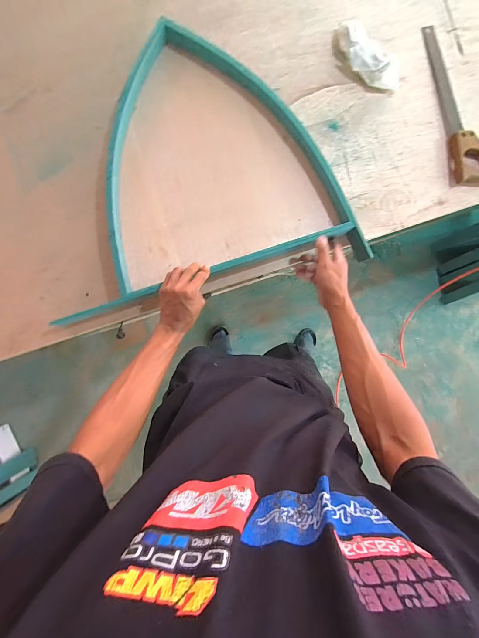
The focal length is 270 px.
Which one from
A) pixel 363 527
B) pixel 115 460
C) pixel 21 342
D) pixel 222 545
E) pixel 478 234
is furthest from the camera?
pixel 478 234

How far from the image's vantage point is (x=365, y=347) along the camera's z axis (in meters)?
0.446

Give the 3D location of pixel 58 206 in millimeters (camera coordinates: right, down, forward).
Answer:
(-368, -230, 558)

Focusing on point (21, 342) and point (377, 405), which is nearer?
point (377, 405)

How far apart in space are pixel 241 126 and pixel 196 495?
2.124 feet

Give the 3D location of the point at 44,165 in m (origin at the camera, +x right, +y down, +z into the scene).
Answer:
(-0.393, -0.310, 0.552)

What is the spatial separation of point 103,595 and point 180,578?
4.6 centimetres

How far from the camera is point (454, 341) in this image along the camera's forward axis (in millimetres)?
1485

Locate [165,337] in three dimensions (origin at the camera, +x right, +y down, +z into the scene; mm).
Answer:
(-130, 33, 481)

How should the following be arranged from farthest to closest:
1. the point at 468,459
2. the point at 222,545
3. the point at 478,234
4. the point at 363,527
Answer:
1. the point at 468,459
2. the point at 478,234
3. the point at 363,527
4. the point at 222,545

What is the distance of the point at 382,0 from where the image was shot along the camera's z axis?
625 millimetres

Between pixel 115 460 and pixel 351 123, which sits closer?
pixel 115 460

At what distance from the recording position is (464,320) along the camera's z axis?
1.482 m

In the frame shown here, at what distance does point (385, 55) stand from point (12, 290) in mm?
911

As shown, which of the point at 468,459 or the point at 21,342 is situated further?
the point at 468,459

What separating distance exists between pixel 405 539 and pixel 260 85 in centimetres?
73.9

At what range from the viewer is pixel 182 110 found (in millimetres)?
562

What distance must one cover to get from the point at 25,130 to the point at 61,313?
0.369 metres

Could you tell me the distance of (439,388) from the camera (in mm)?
1474

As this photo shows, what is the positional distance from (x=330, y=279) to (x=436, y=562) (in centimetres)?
40.2

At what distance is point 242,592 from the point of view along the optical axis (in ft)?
0.553

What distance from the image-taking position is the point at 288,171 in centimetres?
58.3

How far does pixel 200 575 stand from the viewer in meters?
0.172
